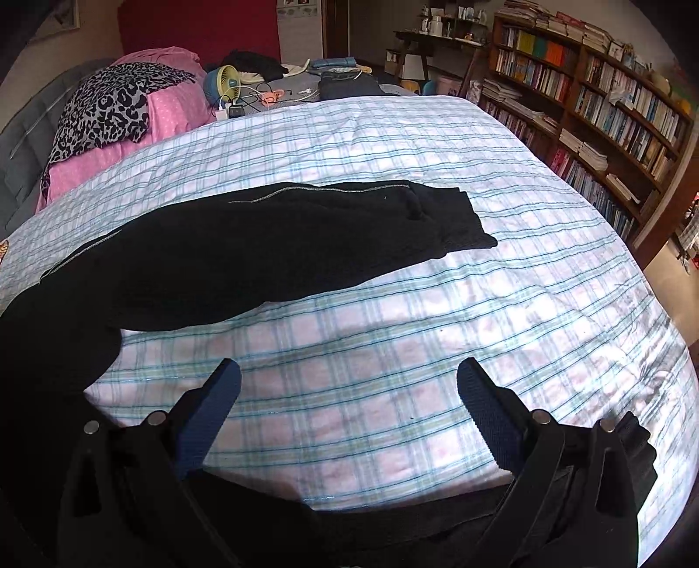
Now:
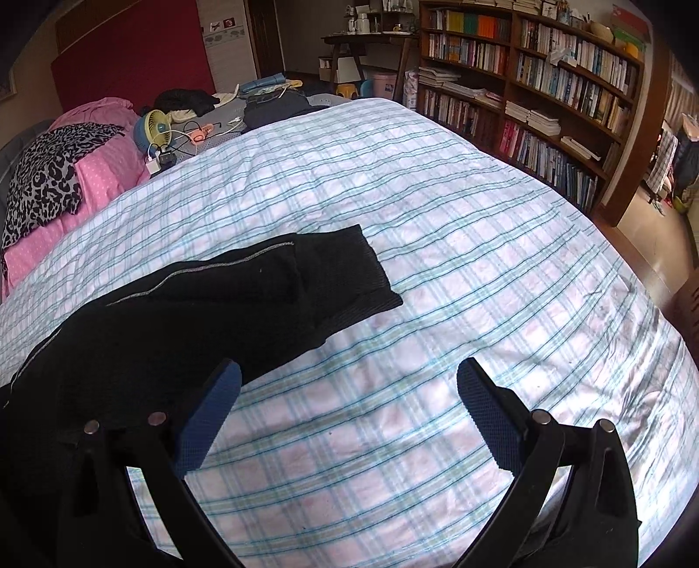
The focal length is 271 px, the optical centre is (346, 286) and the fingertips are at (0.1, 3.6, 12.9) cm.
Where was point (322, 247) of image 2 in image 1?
[434, 195]
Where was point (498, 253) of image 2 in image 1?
[557, 235]
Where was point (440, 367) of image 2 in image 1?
[519, 297]
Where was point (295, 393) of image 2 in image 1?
[413, 294]
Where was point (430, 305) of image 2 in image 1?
[512, 255]
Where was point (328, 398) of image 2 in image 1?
[440, 302]
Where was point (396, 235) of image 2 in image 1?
[484, 203]
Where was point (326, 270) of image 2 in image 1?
[437, 211]
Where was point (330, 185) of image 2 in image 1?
[429, 155]
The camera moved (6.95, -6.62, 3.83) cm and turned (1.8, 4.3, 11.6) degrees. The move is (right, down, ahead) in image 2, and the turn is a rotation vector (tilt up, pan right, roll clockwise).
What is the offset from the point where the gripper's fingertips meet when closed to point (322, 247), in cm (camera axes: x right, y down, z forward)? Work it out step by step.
Match in image 1: (434, 195)
Lens distortion: too large to triangulate
Estimated depth ~ 23.0 cm
Right of the camera = (x - centre x) * depth / focal length = (322 - 346) * 23.0 / 271 = -2.0 cm
Down from the camera = (y - centre y) * depth / focal length = (247 - 286) * 23.0 / 271 = -3.3 cm
From the fingertips = (right, down, depth) - fingertips = (-2.0, -3.3, 23.0) - (0.1, 3.6, 12.9) = (-2.1, -6.9, 10.1) cm
If I closed now, would that point be between the fingertips? no
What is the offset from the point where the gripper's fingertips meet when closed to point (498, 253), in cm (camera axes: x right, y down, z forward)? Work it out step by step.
Match in image 1: (557, 235)
Lens distortion: too large to triangulate
Estimated depth ~ 21.5 cm
Right of the camera ~ 13.7 cm
Down from the camera ~ -3.0 cm
From the fingertips = (right, down, depth) - fingertips = (13.7, -3.0, 21.5) - (0.1, 3.6, 12.9) = (13.6, -6.6, 8.6) cm
If I closed now, would that point be between the fingertips? no
